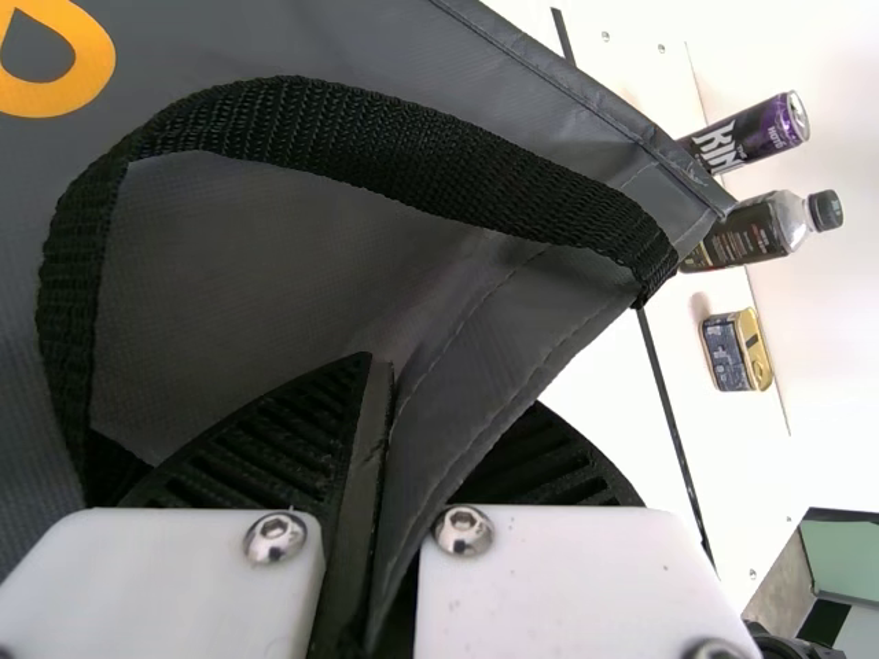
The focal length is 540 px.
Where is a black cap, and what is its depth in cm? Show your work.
Location: (826, 206)
Edge pixels: (819, 192), (832, 228)
Size in pixels = √((832 - 819)² + (228 - 192)²) = 38 px
Real size ≈ 4.0 cm
Distance = focal length × real size / size in pixels = 540 × 4.0 / 38 = 56.8 cm
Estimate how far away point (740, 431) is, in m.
0.689
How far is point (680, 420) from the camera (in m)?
0.602
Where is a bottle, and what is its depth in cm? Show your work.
Location: (767, 227)
Edge pixels: (752, 199), (766, 260)
Size in pixels = √((766 - 752)² + (260 - 199)²) = 63 px
Real size ≈ 6.8 cm
Distance = focal length × real size / size in pixels = 540 × 6.8 / 63 = 58.3 cm
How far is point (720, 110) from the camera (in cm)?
75.2
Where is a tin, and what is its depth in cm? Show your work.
Location: (734, 343)
Edge pixels: (725, 314), (747, 391)
Size in pixels = √((747 - 725)² + (391 - 314)²) = 80 px
Real size ≈ 9.6 cm
Distance = focal length × real size / size in pixels = 540 × 9.6 / 80 = 64.8 cm
